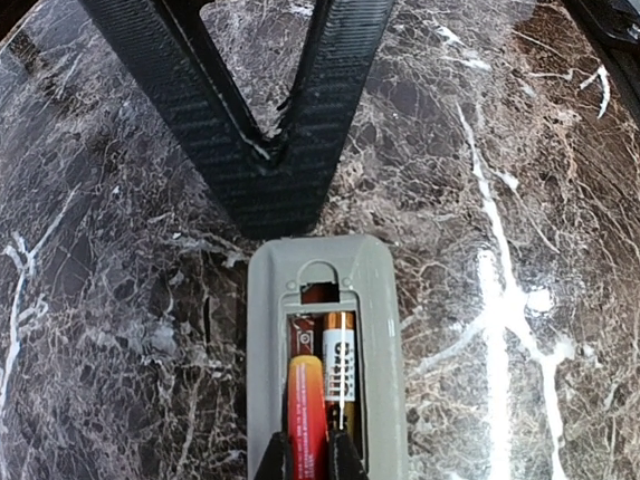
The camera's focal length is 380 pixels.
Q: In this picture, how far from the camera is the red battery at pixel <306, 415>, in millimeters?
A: 92mm
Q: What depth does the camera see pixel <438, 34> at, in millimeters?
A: 196mm
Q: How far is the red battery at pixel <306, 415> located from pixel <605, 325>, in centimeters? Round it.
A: 12cm
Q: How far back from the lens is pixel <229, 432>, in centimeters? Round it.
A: 12cm
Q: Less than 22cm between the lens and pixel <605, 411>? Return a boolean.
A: true
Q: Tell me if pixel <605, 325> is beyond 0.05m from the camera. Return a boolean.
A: true
